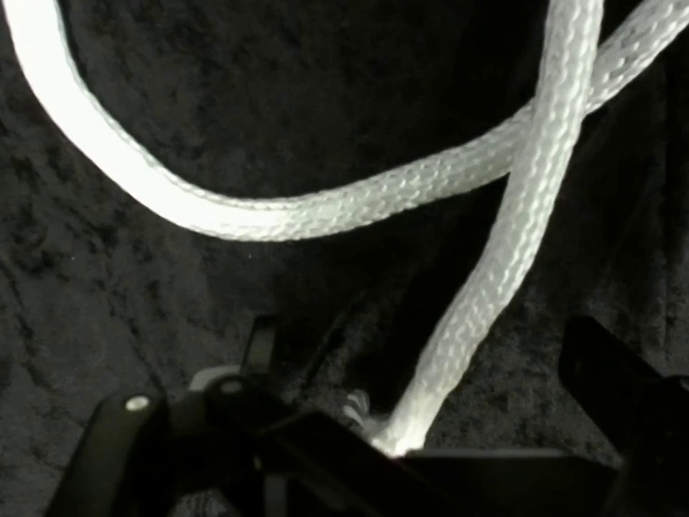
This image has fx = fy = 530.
Q: Give me the range from the camera to the point at [634, 184].
(a) 1550 mm
(b) 364 mm
(c) 751 mm
(d) 176 mm
A: d
Q: Give me the range from the camera to the point at [533, 126].
(a) 152 mm
(b) 85 mm
A: a
Q: Give me the range from the camera to the point at [134, 435].
(a) 96 mm
(b) 204 mm
A: a
Q: Give me the range from the camera to the point at [100, 316].
(a) 101 mm
(b) 189 mm
A: b
Q: Give me the range from the camera to the point at [85, 139].
(a) 162 mm
(b) 504 mm
(c) 286 mm
(d) 92 mm
A: a
Q: Give me the range from the camera to the point at [69, 230].
(a) 177 mm
(b) 37 mm
(c) 81 mm
(d) 386 mm
A: a
Q: the depth at the point at [611, 276]?
(a) 757 mm
(b) 189 mm
(c) 378 mm
(d) 1516 mm
A: b
Q: Measure the point at [533, 126] to the point at [100, 316], straight line.
(a) 159 mm
(b) 278 mm
(c) 52 mm
(d) 91 mm
A: a
